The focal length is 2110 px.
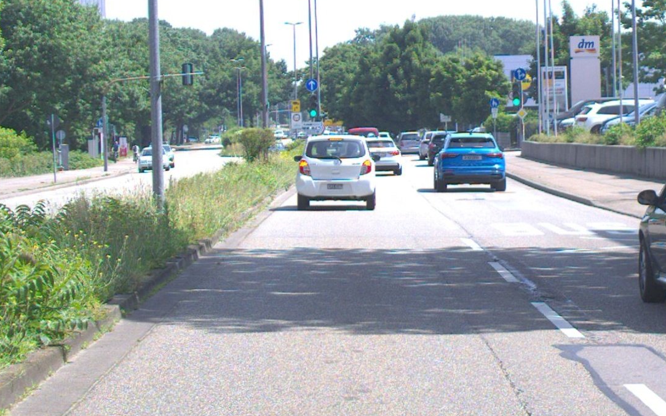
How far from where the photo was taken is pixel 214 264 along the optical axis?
24.4m

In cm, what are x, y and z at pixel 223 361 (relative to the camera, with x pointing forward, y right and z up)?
(1395, -72, -101)

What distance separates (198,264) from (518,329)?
7457mm

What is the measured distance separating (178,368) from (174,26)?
1781 centimetres

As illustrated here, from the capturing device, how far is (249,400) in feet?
39.4

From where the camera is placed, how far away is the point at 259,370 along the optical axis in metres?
13.4

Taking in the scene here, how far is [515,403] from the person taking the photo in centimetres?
1187

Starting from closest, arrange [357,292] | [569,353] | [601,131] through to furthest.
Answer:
[569,353] < [357,292] < [601,131]

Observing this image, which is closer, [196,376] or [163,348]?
[196,376]

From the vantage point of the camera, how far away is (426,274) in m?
22.4

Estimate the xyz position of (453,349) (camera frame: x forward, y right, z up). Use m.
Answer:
(14.78, 0.84, -0.99)

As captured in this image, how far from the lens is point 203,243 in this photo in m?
25.1

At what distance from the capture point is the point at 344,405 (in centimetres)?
1174

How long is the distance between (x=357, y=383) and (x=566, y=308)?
5.70 m

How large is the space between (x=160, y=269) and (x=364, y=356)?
21.3 feet

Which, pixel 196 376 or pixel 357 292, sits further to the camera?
pixel 357 292

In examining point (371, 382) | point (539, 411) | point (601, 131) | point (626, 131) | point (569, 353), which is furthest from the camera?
point (601, 131)

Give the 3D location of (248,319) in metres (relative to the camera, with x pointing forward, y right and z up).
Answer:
(17.23, -0.68, -0.90)

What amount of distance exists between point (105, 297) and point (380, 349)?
2256mm

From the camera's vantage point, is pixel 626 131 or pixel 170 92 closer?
pixel 170 92

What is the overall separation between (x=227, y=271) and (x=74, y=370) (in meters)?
10.00

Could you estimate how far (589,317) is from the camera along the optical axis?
17.3 metres

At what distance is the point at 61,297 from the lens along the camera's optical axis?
1281cm
